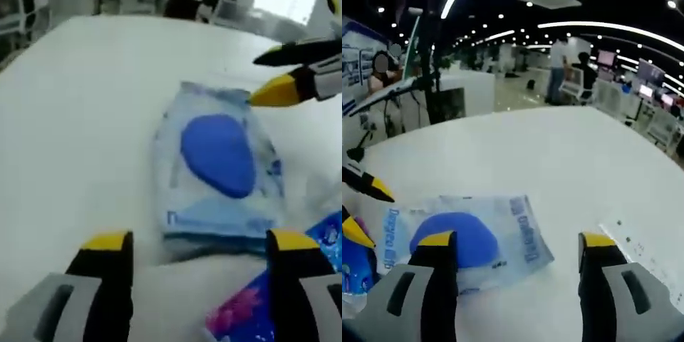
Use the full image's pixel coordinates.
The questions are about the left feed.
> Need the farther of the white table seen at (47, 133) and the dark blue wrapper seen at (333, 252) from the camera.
the white table
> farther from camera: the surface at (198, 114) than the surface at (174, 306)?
yes
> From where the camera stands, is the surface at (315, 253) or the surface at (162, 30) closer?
the surface at (315, 253)
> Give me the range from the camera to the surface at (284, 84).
12.0 centimeters
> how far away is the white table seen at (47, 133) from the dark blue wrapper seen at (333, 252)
28.2 centimeters
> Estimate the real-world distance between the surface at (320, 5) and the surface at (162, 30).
312.4 centimeters
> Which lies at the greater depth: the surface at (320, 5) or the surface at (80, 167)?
the surface at (320, 5)
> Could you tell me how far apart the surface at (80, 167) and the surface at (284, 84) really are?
18.1 centimeters
